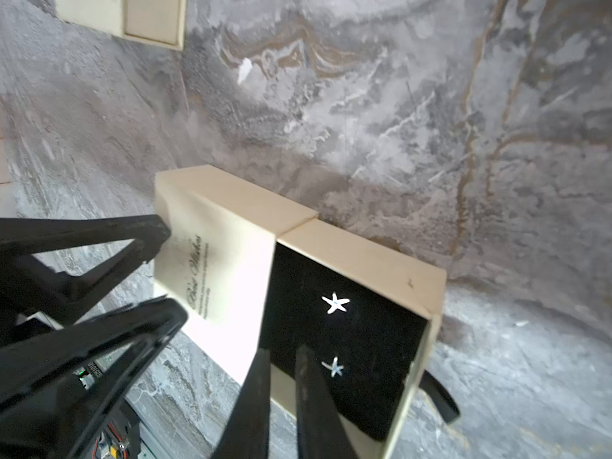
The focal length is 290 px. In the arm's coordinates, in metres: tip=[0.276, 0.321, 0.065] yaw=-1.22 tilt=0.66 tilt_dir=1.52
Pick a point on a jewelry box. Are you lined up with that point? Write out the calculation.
Jewelry box: at (218, 259)
Where the gripper would land if it went straight down: (329, 321)
Gap right in the image ≈ -0.050 m
Gap up in the image ≈ 0.017 m
Image right, in the arm's axes = (cos(yaw), sin(yaw)) = (cos(-1.22), sin(-1.22)) = (0.344, -0.939)
Image up, in the arm's axes = (-sin(yaw), cos(yaw)) = (0.939, 0.344)
Move = gap right × image right + gap up × image up = -0.050 × (0.344, -0.939) + 0.017 × (0.939, 0.344) = (-0.001, 0.053) m
Target = tip + move = (0.276, 0.321) + (-0.001, 0.053) = (0.275, 0.374) m
Distance to move = √((-0.001)² + 0.053²) = 0.053 m
Lined up (within 0.02 m)? 0.053 ≥ 0.02, so no
